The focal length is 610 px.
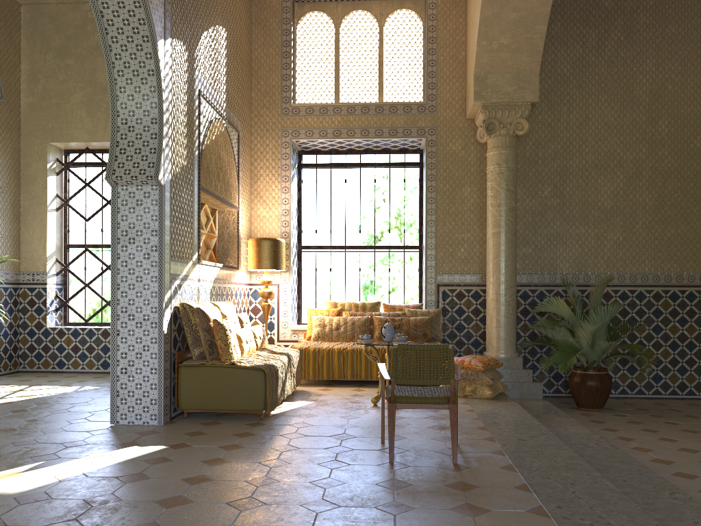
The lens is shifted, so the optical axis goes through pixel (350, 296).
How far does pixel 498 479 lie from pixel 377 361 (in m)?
3.90

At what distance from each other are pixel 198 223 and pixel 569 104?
7.99 m

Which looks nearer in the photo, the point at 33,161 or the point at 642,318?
the point at 642,318

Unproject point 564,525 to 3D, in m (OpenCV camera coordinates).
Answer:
(1.58, 1.69, 4.48)

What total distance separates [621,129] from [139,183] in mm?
9571

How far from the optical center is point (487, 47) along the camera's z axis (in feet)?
36.3

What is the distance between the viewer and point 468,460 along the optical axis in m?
6.25

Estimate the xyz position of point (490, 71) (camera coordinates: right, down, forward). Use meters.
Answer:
(2.62, -4.22, 11.34)

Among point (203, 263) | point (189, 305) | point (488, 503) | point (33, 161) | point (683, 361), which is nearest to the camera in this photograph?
point (488, 503)

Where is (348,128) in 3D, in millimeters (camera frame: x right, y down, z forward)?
(-36, -3519, 12668)

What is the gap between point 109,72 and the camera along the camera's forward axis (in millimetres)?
7712

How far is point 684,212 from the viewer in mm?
12235

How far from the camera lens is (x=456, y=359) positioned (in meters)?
10.4

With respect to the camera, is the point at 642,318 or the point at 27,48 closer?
the point at 642,318

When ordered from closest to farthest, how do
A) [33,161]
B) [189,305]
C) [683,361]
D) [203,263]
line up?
[189,305] < [203,263] < [683,361] < [33,161]

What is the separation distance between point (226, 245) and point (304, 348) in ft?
8.01

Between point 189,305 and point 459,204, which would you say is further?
point 459,204

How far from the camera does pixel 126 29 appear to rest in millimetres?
7476

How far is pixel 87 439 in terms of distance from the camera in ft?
23.3

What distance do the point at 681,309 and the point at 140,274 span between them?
1039 cm

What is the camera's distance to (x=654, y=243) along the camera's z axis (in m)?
12.3

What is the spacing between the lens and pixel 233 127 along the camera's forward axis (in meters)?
11.3

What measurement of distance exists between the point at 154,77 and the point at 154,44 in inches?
15.8
